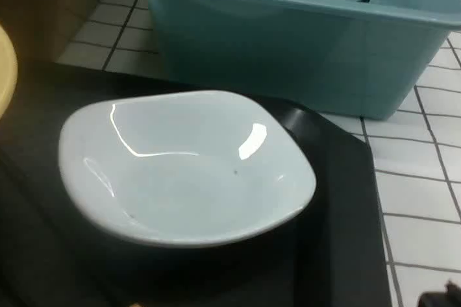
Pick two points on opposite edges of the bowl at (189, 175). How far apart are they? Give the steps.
Physical size ≈ 12.5 cm
Opposite edges: (64, 184), (304, 156)
Size in pixels = √((304 - 64)² + (184 - 156)²) = 242 px
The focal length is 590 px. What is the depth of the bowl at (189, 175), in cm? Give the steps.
Depth = focal length × physical size / size in pixels = 590 × 12.5 / 242 = 30.5 cm
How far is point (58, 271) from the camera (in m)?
0.277
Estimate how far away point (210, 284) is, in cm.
28.0
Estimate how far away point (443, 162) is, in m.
0.379
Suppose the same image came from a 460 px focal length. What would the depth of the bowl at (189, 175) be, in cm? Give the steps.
Depth = focal length × physical size / size in pixels = 460 × 12.5 / 242 = 23.8 cm
